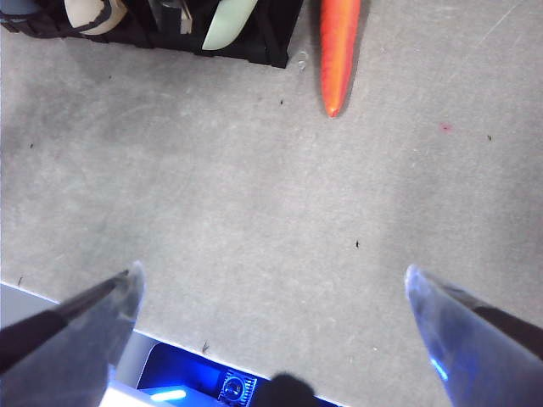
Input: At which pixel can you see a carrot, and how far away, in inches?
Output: (337, 52), 14.4 inches
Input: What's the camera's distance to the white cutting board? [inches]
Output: I don't see any white cutting board in this image.
